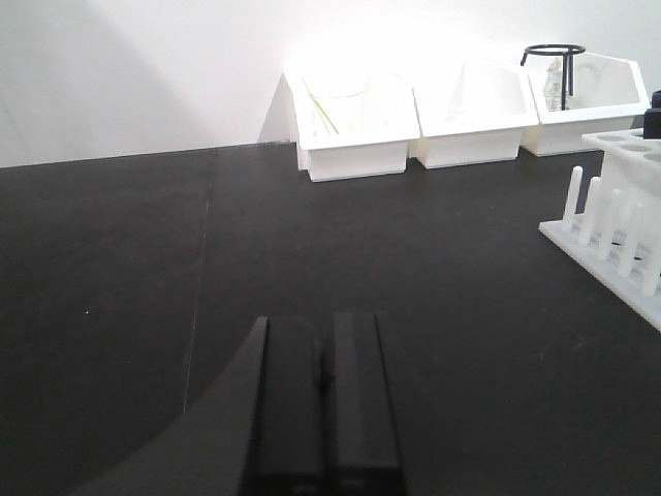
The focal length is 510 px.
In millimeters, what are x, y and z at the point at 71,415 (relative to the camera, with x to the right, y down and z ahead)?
(-164, 125, 336)

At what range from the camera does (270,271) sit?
1.587ft

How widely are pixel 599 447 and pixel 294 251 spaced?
0.307 m

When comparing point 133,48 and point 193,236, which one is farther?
point 133,48

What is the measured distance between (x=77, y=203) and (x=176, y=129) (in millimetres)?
224

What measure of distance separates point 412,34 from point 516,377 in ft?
2.054

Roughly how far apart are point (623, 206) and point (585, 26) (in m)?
0.556

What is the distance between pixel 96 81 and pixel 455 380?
693mm

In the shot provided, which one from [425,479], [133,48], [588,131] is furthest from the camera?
[133,48]

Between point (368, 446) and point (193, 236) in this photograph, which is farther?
point (193, 236)

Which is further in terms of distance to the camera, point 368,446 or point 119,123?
point 119,123

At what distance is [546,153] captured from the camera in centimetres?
71.0

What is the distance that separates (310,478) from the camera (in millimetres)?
72

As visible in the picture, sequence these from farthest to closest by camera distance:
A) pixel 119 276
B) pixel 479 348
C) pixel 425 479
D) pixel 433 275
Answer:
1. pixel 119 276
2. pixel 433 275
3. pixel 479 348
4. pixel 425 479

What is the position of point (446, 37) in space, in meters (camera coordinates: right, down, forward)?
(0.204, -0.305, 0.826)

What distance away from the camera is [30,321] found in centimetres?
43.4

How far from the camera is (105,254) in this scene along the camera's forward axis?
53.5 centimetres

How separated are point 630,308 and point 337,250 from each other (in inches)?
9.99

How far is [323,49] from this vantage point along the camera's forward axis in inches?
31.69

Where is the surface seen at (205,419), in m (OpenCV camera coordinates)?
(-0.018, 0.030, 0.078)

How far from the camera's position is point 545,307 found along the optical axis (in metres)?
0.406

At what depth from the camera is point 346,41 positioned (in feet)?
2.642

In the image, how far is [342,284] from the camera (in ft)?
1.493
